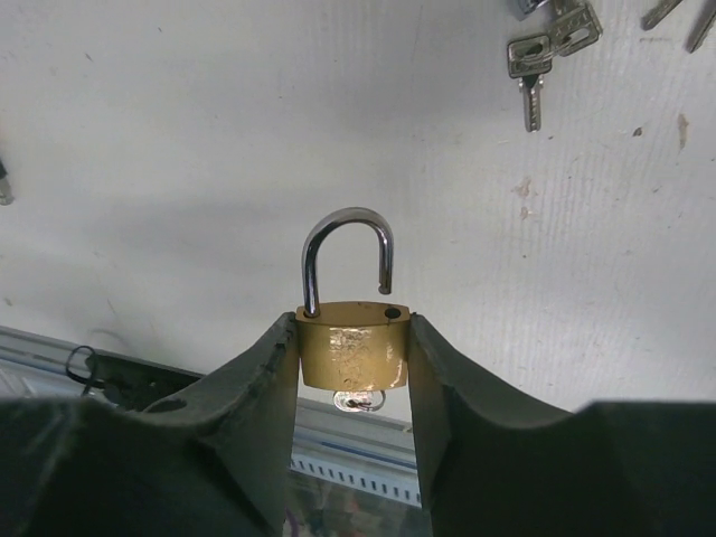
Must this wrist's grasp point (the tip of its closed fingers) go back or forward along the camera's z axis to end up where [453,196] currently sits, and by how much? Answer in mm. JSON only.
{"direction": "forward", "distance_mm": 85}

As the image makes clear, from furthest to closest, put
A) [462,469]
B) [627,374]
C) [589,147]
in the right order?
[627,374], [589,147], [462,469]

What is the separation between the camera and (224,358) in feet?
1.262

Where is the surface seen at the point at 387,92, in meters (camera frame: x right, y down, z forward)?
(0.014, -0.089, 0.217)

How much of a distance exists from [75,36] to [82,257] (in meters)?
0.187

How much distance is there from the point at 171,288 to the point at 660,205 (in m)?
0.336

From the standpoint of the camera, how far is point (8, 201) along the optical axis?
1.180ft

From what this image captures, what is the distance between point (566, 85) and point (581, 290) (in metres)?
0.109

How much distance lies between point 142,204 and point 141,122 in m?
0.063

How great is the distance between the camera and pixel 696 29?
0.545ft

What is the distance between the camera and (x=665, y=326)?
0.768 ft

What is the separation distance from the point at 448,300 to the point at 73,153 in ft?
0.932

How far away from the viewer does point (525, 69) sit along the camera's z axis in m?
0.190

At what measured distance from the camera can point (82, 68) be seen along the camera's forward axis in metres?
0.269

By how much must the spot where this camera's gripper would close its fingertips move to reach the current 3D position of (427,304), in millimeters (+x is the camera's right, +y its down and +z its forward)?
(45, 4, 130)

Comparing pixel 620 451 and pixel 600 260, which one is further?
pixel 600 260

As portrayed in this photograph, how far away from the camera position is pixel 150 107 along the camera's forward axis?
0.878ft

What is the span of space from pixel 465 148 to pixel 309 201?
0.325 feet

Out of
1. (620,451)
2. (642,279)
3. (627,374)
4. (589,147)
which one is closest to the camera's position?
(620,451)

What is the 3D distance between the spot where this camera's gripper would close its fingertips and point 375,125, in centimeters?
12.3

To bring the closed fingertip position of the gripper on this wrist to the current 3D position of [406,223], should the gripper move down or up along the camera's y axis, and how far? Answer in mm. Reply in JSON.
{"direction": "up", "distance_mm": 46}

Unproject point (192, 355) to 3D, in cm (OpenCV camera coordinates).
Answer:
(-15.2, 7.7, 39.7)

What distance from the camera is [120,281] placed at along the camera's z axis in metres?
0.374

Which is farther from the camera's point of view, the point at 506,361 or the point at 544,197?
the point at 506,361

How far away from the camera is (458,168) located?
0.740ft

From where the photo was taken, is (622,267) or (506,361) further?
(506,361)

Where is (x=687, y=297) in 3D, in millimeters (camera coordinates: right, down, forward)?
(169, 13, 222)
